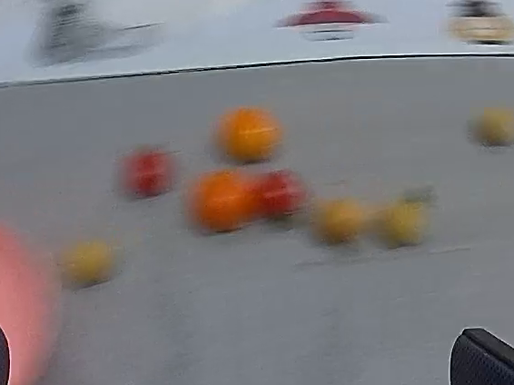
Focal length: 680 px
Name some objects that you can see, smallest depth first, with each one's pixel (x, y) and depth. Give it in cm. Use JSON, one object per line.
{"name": "yellow-green fruit", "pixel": [402, 222], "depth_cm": 40.6}
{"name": "yellow-green fruit", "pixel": [342, 220], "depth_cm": 41.2}
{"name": "yellow-green fruit", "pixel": [85, 263], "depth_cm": 42.5}
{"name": "orange fruit", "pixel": [220, 200], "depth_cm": 43.2}
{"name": "red apple", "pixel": [280, 193], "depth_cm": 43.3}
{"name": "red apple", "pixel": [147, 172], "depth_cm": 47.5}
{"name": "orange fruit", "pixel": [243, 134], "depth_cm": 47.5}

